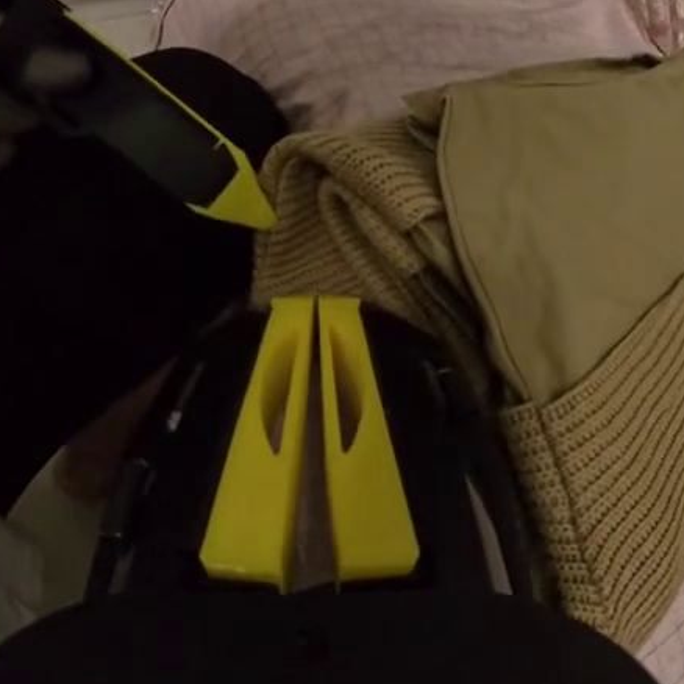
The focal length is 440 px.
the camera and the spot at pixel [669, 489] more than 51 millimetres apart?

Yep.

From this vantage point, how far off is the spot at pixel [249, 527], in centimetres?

6.6 centimetres.

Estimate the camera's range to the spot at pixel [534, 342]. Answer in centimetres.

13.6 centimetres.

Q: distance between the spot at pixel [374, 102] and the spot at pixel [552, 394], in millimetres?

190 millimetres.

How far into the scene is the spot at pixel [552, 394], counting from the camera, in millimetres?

129 millimetres.

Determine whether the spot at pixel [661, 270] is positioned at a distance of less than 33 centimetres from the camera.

Yep.

